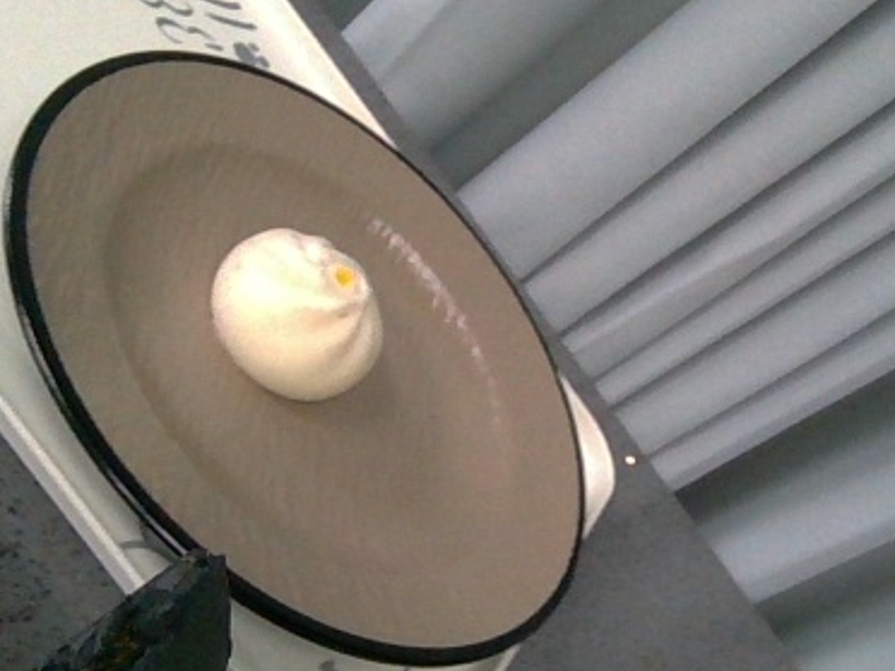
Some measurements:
**Moving the gripper 0.08 m ahead, are its fingertips left short of the plate @ column 393, row 518?
(A) Yes
(B) No**
A

**Horizontally speaking, would a leftward step take the gripper away from the plate @ column 393, row 518?
(A) Yes
(B) No**
B

